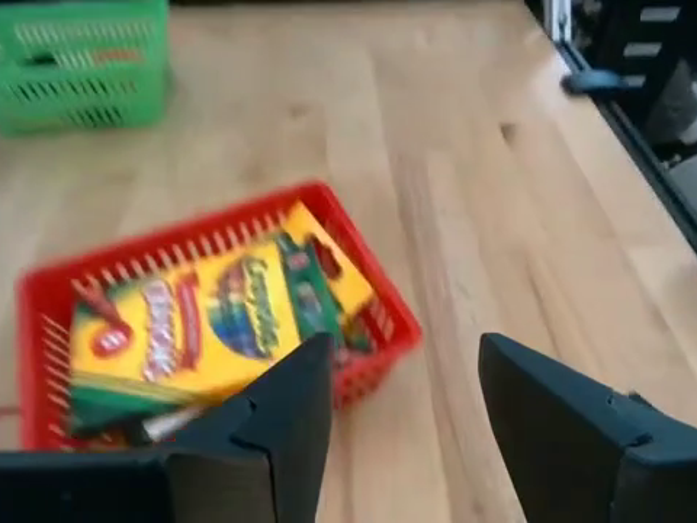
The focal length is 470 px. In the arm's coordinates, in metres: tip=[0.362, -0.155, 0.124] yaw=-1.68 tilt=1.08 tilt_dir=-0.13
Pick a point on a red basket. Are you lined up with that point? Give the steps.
Red basket: pixel (369, 314)
Going straight down, the gripper lands at: (378, 505)
Error right in the image: about -0.005 m
Error up in the image: about 0.076 m
Image right, in the arm's axes = (cos(yaw), sin(yaw)) = (cos(-1.68), sin(-1.68)) = (-0.109, -0.994)
Image up, in the arm's axes = (-sin(yaw), cos(yaw)) = (0.994, -0.109)
Move = error right * image right + error up * image up = -0.005 * (-0.109, -0.994) + 0.076 * (0.994, -0.109) = (0.076, -0.003) m
Target = tip + move = (0.362, -0.155) + (0.076, -0.003) = (0.438, -0.158) m
Length of the move = sqrt(0.076^2 + (-0.003)^2) = 0.076 m
Lined up (within 0.02 m)? 0.076 >= 0.02, so no
